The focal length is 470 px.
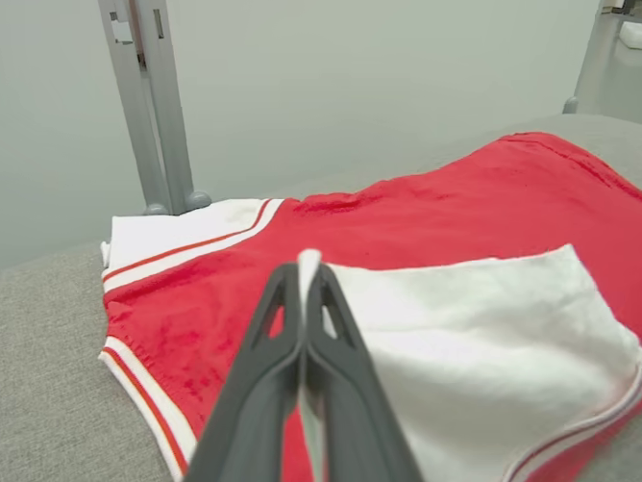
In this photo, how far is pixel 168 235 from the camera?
1.102 ft

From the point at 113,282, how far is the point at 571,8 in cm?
110.2

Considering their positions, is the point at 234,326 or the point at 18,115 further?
the point at 18,115

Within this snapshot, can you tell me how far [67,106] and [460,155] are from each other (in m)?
0.48

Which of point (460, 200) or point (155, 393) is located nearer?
point (155, 393)

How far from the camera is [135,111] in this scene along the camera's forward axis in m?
0.63

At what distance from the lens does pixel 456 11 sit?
853mm

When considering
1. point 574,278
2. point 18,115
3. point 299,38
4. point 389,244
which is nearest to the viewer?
point 574,278

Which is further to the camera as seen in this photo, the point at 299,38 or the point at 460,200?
the point at 299,38

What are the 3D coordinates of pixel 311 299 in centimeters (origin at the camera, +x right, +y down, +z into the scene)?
(-0.2, 1.1, 9.2)

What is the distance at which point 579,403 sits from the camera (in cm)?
14.6

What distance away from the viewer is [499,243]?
349mm

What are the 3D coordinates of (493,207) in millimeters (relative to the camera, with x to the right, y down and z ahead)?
(140, -28, 394)

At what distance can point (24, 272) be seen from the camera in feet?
1.13

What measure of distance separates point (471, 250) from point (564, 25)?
0.92 metres

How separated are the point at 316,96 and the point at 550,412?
69.9 cm

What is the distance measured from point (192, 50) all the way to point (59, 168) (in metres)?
0.24

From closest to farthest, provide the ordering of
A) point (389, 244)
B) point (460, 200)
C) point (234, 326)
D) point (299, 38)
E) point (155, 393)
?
point (155, 393) → point (234, 326) → point (389, 244) → point (460, 200) → point (299, 38)

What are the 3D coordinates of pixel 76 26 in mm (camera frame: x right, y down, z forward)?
(-295, -260, 547)

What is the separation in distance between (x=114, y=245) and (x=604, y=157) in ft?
1.64

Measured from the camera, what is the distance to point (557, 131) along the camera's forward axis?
0.60 metres

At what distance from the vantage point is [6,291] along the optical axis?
0.32 meters

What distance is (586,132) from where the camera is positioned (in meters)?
0.60
